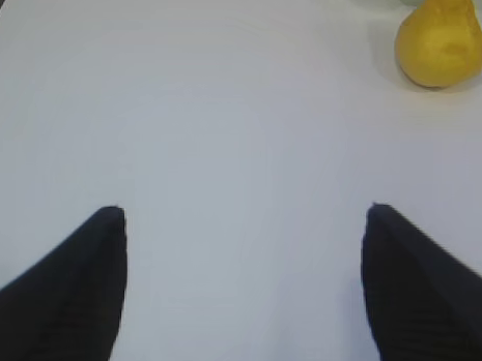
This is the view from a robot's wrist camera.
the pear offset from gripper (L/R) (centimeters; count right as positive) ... 15.5
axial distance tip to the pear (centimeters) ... 28.6
